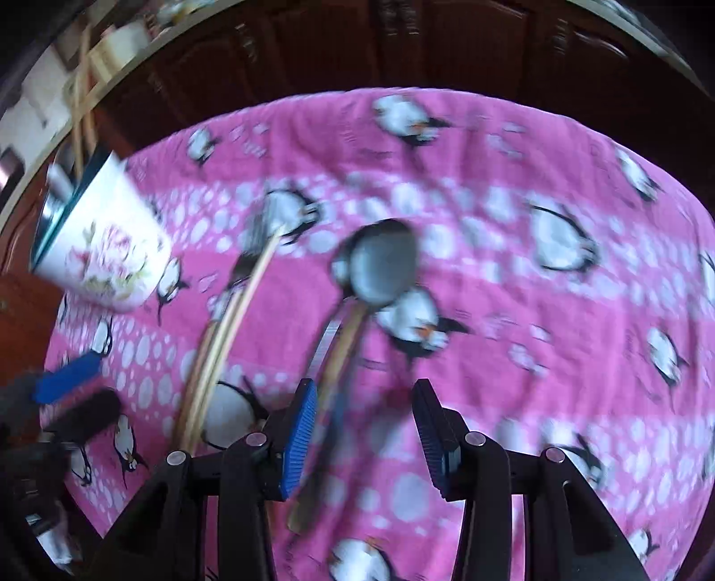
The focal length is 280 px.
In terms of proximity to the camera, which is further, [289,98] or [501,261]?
[289,98]

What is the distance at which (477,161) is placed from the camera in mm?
150

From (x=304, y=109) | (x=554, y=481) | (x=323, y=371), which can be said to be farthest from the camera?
(x=304, y=109)

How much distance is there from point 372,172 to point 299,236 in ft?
0.22

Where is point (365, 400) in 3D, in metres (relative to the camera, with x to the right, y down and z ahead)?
(0.003, 0.041, 0.133)

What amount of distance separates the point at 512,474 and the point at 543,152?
19.2 centimetres

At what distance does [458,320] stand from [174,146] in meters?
0.32

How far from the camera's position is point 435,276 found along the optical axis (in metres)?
0.15

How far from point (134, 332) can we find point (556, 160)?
1.156 feet

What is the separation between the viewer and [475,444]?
0.07 metres

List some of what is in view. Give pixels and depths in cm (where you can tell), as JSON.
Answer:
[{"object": "cup", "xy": [103, 250]}, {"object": "fork", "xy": [257, 233], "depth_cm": 18.7}, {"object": "spoons", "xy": [380, 264], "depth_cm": 15.9}]

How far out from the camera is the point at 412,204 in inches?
6.59

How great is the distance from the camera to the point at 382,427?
127 mm

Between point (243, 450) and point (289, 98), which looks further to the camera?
point (289, 98)

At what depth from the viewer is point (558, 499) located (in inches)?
1.81

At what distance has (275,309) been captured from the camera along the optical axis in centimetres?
16.1

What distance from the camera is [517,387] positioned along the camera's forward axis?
12.1 centimetres

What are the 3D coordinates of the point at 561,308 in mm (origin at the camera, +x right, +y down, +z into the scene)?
(119, -6, 132)
